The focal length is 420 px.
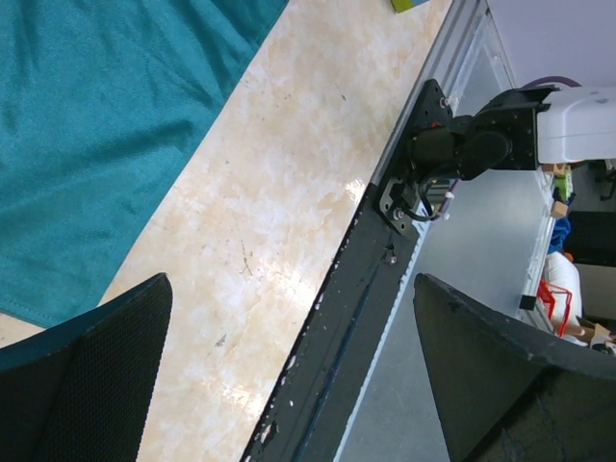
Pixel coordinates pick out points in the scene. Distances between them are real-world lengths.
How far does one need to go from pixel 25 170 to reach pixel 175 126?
101 mm

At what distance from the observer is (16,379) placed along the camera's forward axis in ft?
0.212

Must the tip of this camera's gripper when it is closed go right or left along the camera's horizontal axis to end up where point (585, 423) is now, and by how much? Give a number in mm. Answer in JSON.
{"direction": "right", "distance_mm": 47}

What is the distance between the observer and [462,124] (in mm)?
458

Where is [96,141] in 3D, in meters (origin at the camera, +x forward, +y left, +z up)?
(0.255, 0.133, 0.056)

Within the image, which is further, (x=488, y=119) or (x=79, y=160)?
(x=488, y=119)

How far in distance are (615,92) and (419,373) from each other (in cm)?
37.6

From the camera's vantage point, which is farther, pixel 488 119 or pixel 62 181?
pixel 488 119

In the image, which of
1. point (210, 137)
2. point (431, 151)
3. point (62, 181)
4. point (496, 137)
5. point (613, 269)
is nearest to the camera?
point (62, 181)

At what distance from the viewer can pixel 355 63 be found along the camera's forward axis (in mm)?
432

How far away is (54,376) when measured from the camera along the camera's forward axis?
0.246 ft

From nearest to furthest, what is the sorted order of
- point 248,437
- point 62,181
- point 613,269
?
point 62,181 → point 248,437 → point 613,269

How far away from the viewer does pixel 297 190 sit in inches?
15.09

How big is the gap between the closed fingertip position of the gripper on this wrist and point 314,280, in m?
0.259

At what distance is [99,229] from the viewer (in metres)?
0.259

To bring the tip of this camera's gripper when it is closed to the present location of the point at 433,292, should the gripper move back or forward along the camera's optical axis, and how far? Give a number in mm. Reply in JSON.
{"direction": "back", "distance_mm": 18}

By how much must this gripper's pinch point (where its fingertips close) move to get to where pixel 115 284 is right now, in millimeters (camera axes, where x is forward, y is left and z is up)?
(120, 122, -16)

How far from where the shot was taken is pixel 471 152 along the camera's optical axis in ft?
1.386

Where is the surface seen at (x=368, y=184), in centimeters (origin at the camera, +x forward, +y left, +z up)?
(46.1, -6.6, 5.1)

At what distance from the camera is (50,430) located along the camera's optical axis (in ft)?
0.243

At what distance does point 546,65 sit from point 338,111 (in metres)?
0.469

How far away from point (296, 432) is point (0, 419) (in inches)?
14.78

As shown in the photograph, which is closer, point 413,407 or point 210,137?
point 210,137

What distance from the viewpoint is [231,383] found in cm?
34.2

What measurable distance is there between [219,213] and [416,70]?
33.1 cm

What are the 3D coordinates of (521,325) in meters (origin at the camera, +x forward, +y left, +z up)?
(0.100, -0.051, -0.023)

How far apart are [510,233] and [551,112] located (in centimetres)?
42.7
